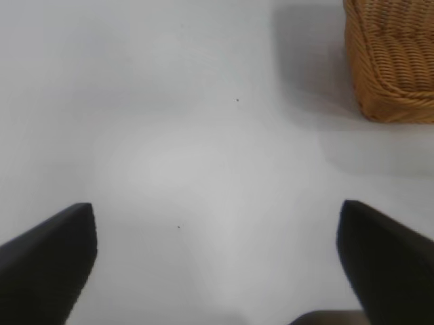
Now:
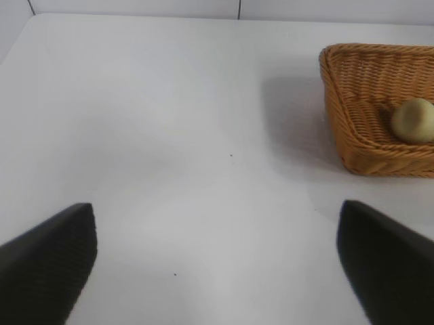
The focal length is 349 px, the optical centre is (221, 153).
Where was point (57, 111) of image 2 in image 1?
[42, 44]
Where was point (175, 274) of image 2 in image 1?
[176, 228]
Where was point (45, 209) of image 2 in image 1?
[36, 157]
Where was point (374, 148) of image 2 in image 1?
[400, 97]
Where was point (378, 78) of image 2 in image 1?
[408, 8]
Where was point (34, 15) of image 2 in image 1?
out of view
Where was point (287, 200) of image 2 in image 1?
[296, 150]
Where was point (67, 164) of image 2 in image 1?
[57, 106]
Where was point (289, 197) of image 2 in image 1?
[299, 146]
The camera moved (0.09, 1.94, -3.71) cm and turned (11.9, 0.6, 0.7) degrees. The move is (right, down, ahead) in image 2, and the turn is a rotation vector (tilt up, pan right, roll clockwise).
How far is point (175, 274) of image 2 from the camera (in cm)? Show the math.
In image 1: (176, 228)
Lens distortion: small
Corrected for the turn = (176, 228) rotated by (-11.9, -0.6, -0.7) degrees = (170, 309)
Parallax in y = 309 − 274 = 35 px
Pixels from centre = 309 − 153 = 156 px
Depth = (focal length × move down − pixels from centre × move ahead) / parallax = (349 × 1.94 − 156 × (-3.71)) / 35 = (677.06 − (-578.76)) / 35 = 1255.82 / 35 = 35.9 cm
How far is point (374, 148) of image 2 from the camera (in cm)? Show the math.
In image 1: (400, 97)
Lens distortion: small
Corrected for the turn = (400, 97) rotated by (-11.9, -0.6, -0.7) degrees = (393, 168)
Parallax in y = 168 − 148 = 20 px
Pixels from centre = 168 − 153 = 15 px
Depth = (focal length × move down − pixels from centre × move ahead) / parallax = (349 × 1.94 − 15 × (-3.71)) / 20 = (677.06 − (-55.65)) / 20 = 732.71 / 20 = 36.6 cm
